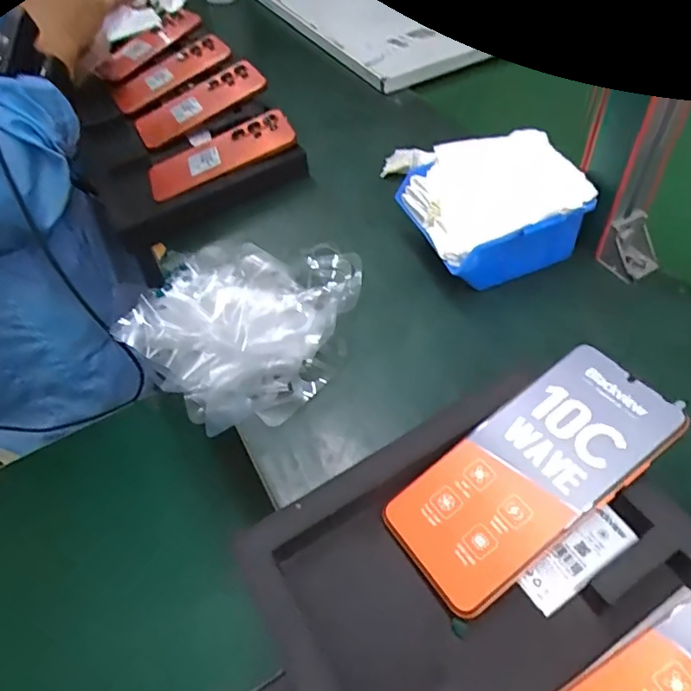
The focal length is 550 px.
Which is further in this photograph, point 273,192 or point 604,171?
point 273,192

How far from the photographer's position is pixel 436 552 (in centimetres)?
30.8

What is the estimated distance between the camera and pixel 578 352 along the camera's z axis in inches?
13.63

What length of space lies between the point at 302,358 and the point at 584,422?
0.708 ft

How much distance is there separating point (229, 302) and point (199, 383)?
0.273 feet

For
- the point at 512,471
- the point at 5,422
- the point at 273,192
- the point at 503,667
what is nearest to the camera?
the point at 503,667

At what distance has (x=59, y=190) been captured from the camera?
0.566 meters

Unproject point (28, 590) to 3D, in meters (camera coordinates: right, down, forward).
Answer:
(-0.406, 0.313, 0.702)

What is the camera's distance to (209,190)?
0.540 metres

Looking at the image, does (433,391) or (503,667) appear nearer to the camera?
(503,667)

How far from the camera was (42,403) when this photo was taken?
766 millimetres

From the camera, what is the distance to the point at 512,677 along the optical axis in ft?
0.903

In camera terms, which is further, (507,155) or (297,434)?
(507,155)

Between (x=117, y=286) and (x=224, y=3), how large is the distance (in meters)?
0.526

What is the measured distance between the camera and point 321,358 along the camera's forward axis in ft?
1.480

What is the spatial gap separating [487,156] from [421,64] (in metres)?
0.268

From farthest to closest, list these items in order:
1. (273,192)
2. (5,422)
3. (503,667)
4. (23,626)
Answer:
(5,422) > (23,626) > (273,192) > (503,667)

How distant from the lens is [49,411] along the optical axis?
0.781 meters

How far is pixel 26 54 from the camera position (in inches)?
19.69

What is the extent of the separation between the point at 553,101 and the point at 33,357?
28.98 inches

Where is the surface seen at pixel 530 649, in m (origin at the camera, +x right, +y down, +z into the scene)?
(0.096, 0.158, 0.285)

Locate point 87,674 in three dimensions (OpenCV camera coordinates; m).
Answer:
(-0.337, 0.430, 0.717)

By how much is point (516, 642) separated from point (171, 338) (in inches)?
13.47
